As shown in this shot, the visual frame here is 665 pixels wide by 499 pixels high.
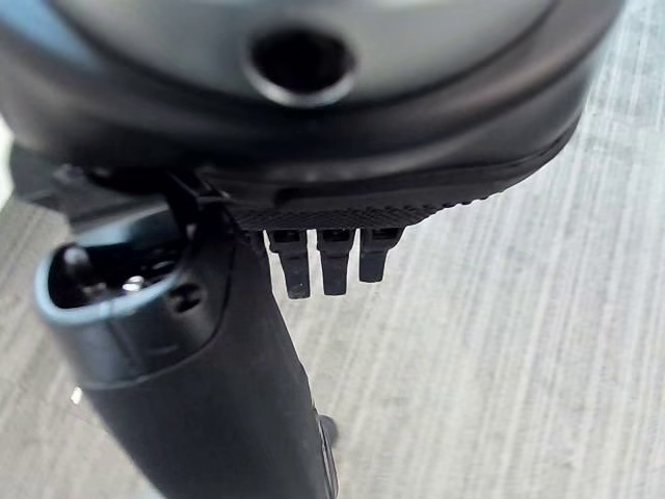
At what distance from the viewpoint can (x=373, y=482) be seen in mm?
530

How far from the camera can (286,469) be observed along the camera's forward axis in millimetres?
83

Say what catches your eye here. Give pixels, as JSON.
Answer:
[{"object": "grey wood floor", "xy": [540, 344]}]

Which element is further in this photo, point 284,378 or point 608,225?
point 608,225

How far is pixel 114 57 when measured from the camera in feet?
0.127

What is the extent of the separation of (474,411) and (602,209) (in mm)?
447

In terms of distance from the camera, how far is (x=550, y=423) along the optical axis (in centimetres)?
52.7

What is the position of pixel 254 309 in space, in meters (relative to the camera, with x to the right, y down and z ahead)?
(-0.016, 0.010, 0.067)

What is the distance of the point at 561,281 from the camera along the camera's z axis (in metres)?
0.576

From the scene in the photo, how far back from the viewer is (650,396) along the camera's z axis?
0.521 meters

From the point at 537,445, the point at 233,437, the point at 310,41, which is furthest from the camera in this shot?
the point at 537,445

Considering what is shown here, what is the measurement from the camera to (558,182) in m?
0.617

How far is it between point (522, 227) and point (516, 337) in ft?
0.679

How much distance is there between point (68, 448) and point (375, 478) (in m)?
0.622

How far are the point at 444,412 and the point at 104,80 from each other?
24.36 inches

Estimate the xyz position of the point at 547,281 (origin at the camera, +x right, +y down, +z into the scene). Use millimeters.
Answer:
(392, 35, 578)

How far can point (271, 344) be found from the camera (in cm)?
7.3

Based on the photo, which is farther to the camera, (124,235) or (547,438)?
(547,438)
